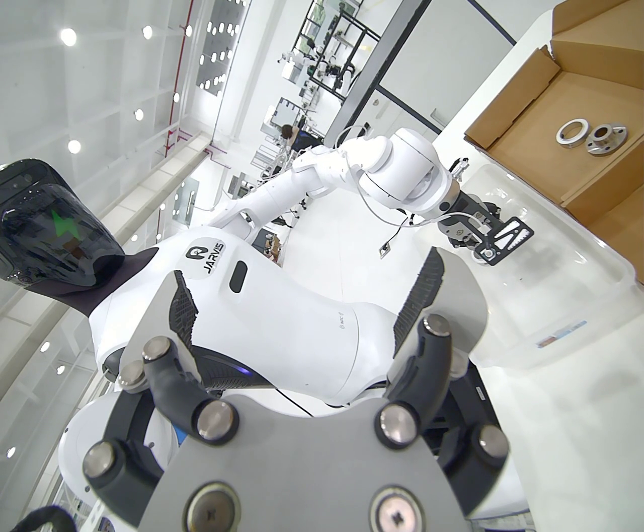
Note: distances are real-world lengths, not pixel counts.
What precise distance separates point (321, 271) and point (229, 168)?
3231 mm

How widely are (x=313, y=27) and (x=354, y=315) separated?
5084 millimetres

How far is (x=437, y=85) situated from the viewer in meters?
0.822

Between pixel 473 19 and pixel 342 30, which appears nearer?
pixel 473 19

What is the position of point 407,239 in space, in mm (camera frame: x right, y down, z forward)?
(691, -136, 1692)

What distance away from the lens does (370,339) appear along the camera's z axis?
1.581ft

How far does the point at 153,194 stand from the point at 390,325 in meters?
4.732

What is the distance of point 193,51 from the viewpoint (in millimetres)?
3988

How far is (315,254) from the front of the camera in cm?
348.1

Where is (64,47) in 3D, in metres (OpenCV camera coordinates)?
(-2.786, -2.420, 2.436)

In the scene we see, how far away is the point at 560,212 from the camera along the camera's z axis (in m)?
0.308

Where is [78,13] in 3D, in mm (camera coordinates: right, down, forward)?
(-2626, -2809, 2391)

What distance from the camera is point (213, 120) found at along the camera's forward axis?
15.077 feet

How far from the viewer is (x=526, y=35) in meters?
0.541

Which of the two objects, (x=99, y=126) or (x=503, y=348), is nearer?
(x=503, y=348)

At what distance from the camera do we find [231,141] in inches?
183.11

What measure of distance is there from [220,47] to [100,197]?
3236 millimetres

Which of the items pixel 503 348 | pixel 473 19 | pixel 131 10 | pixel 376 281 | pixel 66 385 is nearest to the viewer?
pixel 503 348

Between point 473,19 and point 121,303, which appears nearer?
point 121,303

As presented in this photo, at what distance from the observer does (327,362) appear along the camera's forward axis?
447 mm

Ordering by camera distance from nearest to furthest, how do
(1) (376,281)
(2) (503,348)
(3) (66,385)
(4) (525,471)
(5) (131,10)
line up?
(4) (525,471)
(2) (503,348)
(1) (376,281)
(5) (131,10)
(3) (66,385)

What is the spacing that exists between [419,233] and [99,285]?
72.3 cm

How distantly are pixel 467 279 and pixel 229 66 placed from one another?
17.980 ft
